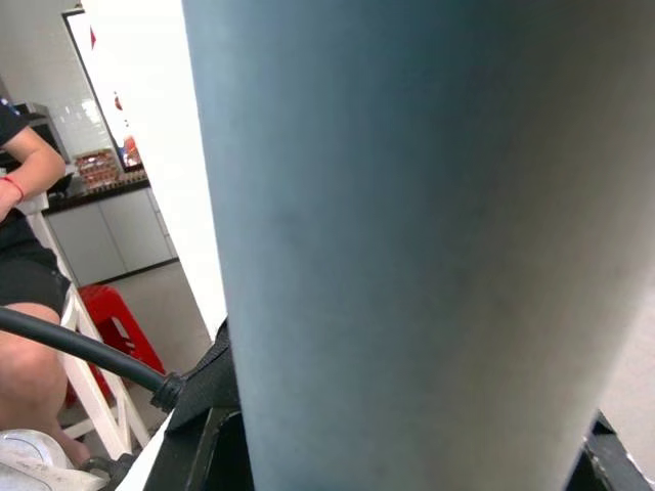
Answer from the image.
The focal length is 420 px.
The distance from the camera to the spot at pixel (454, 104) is 3.8 cm.
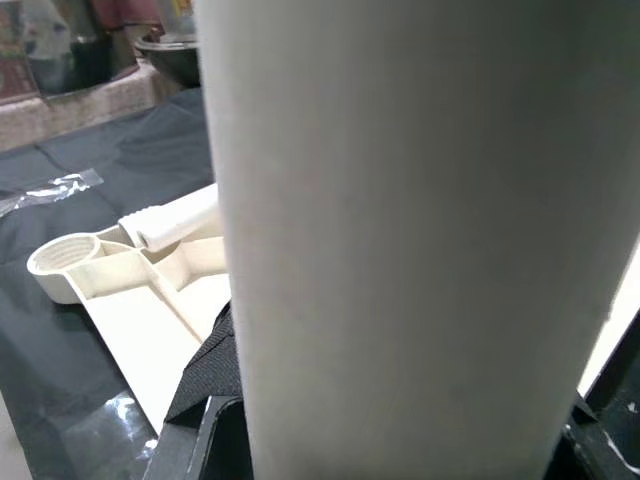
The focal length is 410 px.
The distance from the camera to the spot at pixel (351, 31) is 3.9 cm.
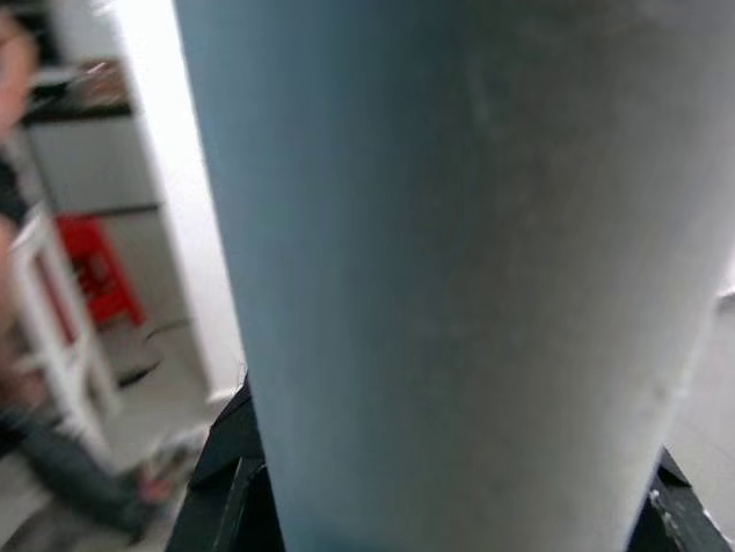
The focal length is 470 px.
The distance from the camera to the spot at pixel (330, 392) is 5.6 cm.
